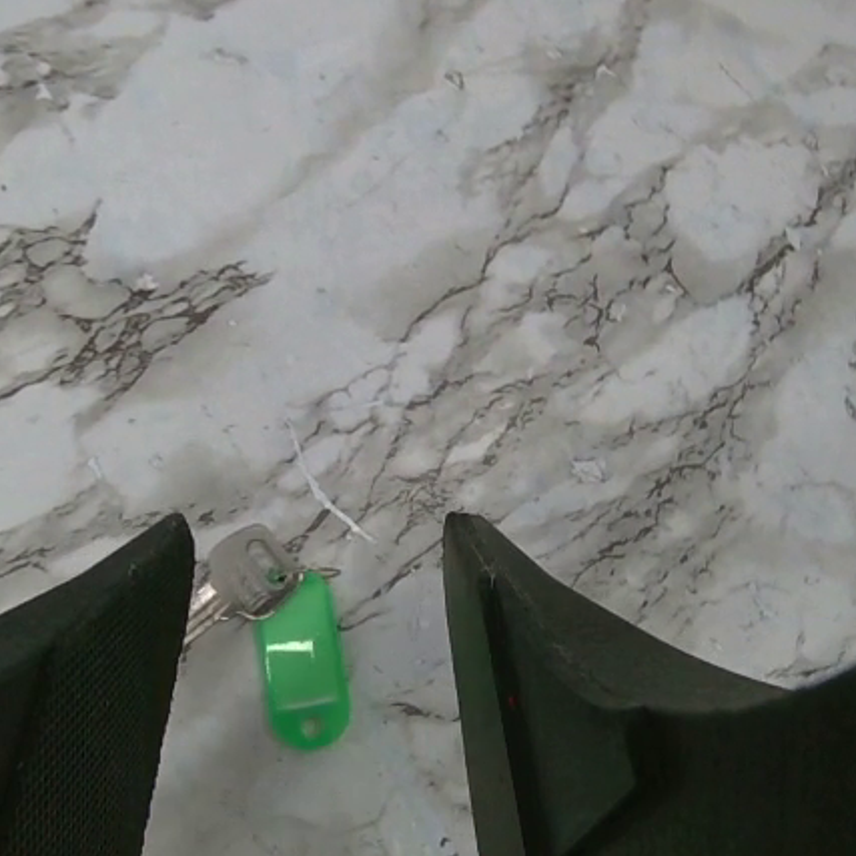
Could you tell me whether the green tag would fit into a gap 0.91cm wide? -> No
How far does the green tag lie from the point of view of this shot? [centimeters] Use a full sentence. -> The camera sees the green tag at a depth of 21cm.
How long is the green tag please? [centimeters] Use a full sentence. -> The longest visible dimension of the green tag is 4cm.
